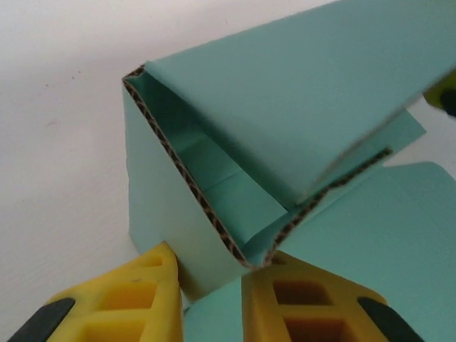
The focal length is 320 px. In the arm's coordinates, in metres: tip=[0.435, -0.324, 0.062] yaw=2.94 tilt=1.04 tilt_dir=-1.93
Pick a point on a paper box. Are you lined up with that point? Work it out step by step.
Paper box: at (262, 124)
Where the gripper would land if it went straight down: (214, 264)
Error right in the picture ≈ -0.005 m (measured parallel to the ground, though from here the point appears right of the landing spot)
Error up in the picture ≈ 0.013 m
Picture right, in the arm's axes = (cos(yaw), sin(yaw)) = (cos(2.94), sin(2.94)) = (-0.980, 0.200)
Picture up, in the arm's axes = (-sin(yaw), cos(yaw)) = (-0.200, -0.980)
Move = error right × picture right + error up × picture up = -0.005 × (-0.980, 0.200) + 0.013 × (-0.200, -0.980) = (0.002, -0.014) m
New position = tip + move = (0.435, -0.324) + (0.002, -0.014) = (0.437, -0.338) m
Length of the move = √(0.002² + (-0.014)²) = 0.014 m
Lined up (within 0.02 m)? 0.014 < 0.02, so yes
